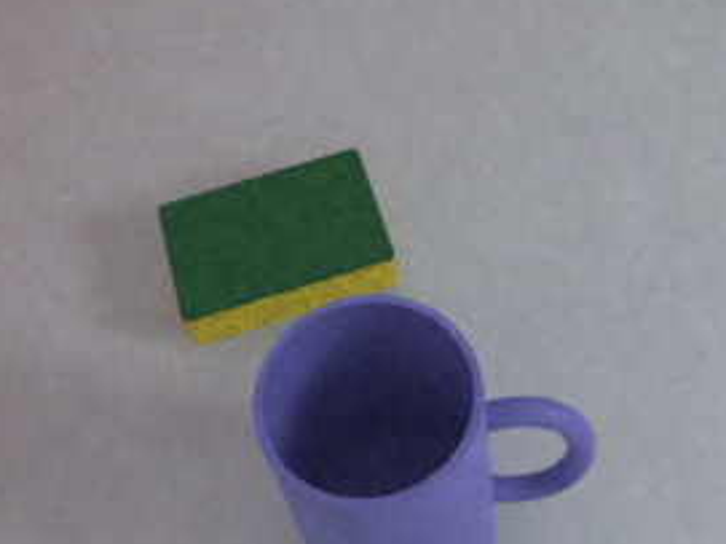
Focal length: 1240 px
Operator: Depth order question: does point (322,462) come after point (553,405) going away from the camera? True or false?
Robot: true
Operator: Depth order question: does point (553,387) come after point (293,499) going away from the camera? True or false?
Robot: true
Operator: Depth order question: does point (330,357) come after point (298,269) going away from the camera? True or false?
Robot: false
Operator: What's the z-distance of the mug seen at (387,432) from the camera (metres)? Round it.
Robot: 0.50m
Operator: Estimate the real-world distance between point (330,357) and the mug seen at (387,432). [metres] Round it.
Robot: 0.07m
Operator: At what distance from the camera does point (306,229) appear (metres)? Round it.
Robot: 0.53m
